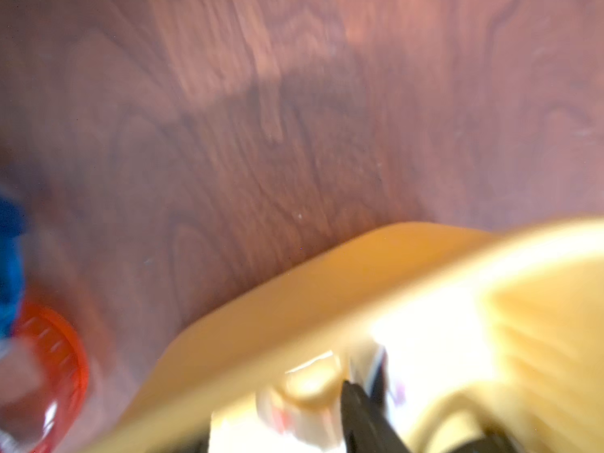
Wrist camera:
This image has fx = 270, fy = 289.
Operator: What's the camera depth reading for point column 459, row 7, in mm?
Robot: 101 mm
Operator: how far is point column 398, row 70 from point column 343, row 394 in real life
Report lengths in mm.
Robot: 107 mm
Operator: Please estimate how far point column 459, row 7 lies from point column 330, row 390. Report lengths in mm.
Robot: 143 mm
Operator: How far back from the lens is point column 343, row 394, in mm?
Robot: 91 mm
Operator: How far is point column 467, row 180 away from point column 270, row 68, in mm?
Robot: 85 mm
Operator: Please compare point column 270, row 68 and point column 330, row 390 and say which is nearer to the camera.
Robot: point column 270, row 68
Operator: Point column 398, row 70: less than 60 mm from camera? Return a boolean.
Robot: false
